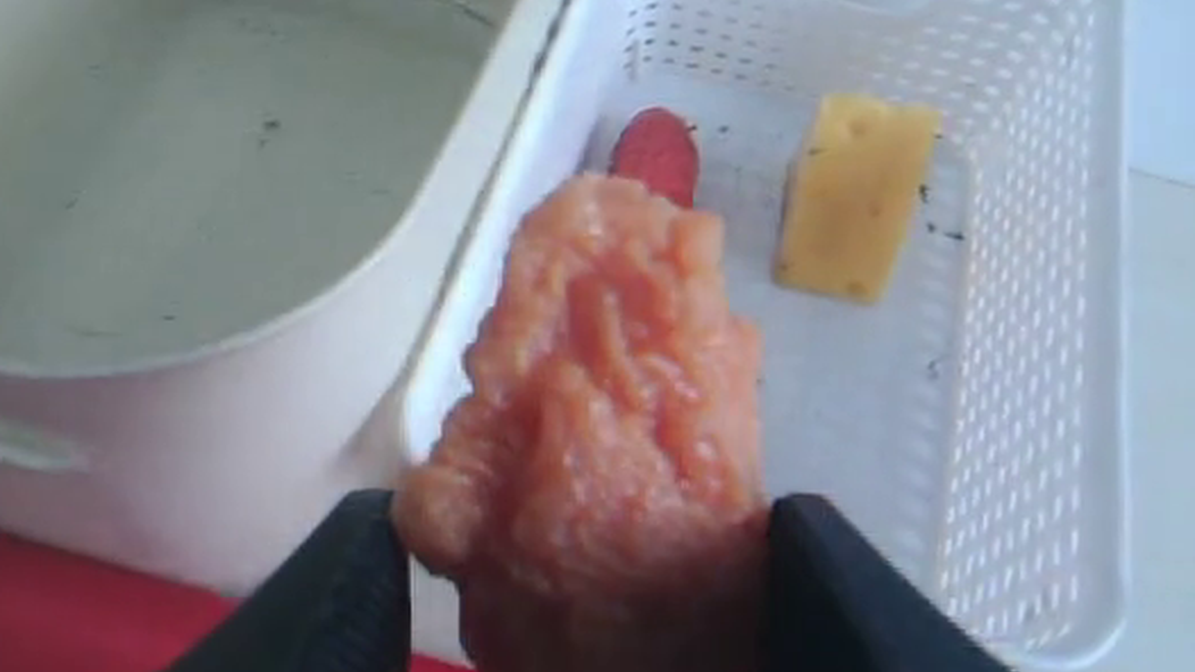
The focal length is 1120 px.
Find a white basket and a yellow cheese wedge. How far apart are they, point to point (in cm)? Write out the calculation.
White basket: pixel (1016, 284), depth ≈ 31.0 cm
Yellow cheese wedge: pixel (857, 196), depth ≈ 32.3 cm
Difference in the image plane ≈ 4.8 cm
Depth difference = 32.3 - 31.0 = 1.3 cm
Distance = √(difference in the image plane² + depth difference²) = √(4.8² + 1.3²) = 5.0 cm
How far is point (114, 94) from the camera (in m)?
0.373
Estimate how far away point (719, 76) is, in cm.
38.9
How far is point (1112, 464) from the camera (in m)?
0.231
